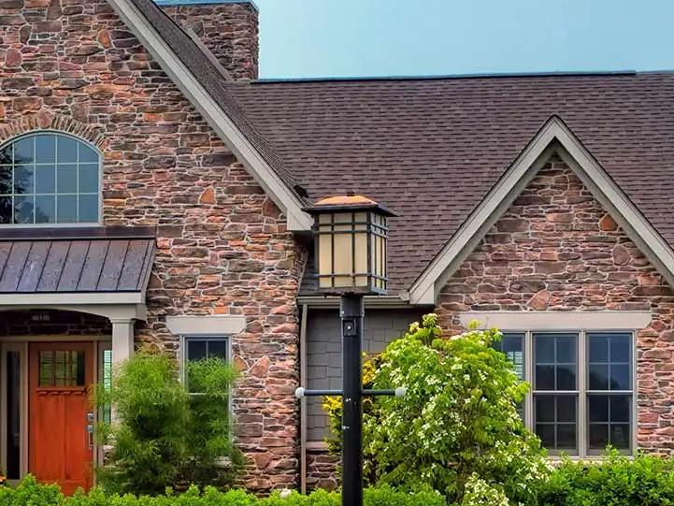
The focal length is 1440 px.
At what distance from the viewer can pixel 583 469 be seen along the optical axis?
19326 millimetres

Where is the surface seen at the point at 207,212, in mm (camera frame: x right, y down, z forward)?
(-1845, -567, 20495)

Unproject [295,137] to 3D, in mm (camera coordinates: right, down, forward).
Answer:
(-704, -1955, 24729)

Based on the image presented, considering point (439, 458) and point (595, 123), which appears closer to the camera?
point (439, 458)

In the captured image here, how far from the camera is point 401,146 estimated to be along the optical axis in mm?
24248

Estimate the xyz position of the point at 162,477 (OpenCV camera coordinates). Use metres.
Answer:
(-2.10, 2.69, 17.20)

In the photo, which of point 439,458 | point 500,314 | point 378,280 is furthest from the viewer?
point 500,314

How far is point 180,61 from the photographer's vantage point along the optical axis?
66.7 feet

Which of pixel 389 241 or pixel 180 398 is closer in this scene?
pixel 180 398

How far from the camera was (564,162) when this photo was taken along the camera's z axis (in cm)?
2045

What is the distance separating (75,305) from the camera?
19.7 meters

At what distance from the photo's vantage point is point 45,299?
64.2ft

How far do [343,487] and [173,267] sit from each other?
1310cm

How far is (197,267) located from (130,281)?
1096 millimetres

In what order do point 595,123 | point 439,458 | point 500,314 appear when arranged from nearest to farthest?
point 439,458, point 500,314, point 595,123

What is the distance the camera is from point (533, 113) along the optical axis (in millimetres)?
24767

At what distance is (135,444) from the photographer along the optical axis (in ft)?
56.1

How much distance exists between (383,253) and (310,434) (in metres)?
12.7

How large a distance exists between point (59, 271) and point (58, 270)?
0.09 ft

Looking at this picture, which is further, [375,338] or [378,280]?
[375,338]

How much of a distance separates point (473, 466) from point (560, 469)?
1.99 meters

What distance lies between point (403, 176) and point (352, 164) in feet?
3.00

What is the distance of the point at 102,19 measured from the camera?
2077cm
